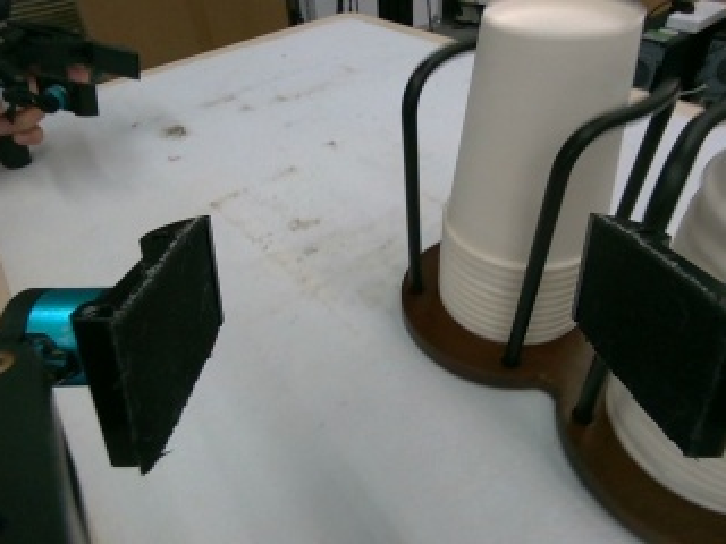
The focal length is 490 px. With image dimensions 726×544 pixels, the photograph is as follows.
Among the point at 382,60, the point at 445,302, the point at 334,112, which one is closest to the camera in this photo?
the point at 445,302

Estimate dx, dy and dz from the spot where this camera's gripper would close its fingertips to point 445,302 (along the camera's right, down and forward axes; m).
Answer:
(0.035, 0.009, 0.140)

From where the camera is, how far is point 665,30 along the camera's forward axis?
56.64 inches

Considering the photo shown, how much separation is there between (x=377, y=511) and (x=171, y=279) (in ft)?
0.484

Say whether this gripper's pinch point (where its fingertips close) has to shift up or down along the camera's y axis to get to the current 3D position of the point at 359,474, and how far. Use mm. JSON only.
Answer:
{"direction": "down", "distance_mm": 78}

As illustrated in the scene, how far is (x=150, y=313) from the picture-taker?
7.8 cm

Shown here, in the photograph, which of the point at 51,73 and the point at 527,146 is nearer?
the point at 527,146

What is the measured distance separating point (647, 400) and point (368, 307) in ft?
0.640

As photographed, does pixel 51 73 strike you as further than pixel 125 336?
Yes

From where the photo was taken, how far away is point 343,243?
320mm

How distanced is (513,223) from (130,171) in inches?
13.57

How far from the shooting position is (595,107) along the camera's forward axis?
166 mm

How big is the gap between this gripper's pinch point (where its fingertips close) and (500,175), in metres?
0.099

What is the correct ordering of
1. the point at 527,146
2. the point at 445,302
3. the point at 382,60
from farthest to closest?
1. the point at 382,60
2. the point at 445,302
3. the point at 527,146

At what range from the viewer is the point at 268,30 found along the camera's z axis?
2051 millimetres

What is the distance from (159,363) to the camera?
8.1 cm

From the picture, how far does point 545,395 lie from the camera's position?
0.744ft

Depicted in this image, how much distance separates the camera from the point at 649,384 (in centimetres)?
8.7

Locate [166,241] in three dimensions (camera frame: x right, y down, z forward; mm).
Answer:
(-36, -6, 90)

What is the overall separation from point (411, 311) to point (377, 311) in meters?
0.024

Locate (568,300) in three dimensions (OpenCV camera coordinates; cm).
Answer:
(9.2, 1.3, 22.1)

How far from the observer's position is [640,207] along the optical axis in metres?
0.326

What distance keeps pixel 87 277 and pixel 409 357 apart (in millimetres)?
214

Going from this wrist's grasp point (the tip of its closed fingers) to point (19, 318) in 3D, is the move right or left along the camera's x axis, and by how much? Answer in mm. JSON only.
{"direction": "left", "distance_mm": 62}

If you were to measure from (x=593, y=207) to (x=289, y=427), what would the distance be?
0.160 m

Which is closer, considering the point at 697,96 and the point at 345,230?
the point at 345,230

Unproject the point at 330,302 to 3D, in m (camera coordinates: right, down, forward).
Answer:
(-0.019, 0.017, 0.281)
